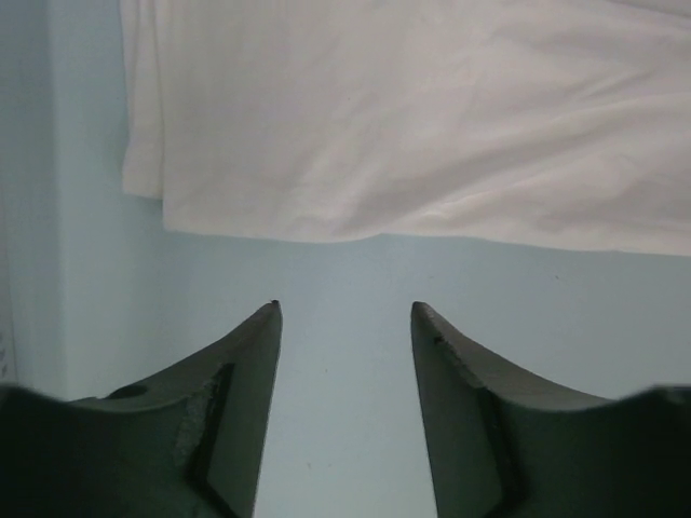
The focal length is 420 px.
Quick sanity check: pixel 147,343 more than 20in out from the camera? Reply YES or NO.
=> NO
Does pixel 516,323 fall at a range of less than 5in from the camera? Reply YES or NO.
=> NO
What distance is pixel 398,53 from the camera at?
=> approximately 8.6in
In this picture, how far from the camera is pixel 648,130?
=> approximately 9.5in
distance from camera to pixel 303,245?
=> approximately 9.7in
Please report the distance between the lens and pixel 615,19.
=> approximately 8.8in
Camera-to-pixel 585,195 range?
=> approximately 9.8in
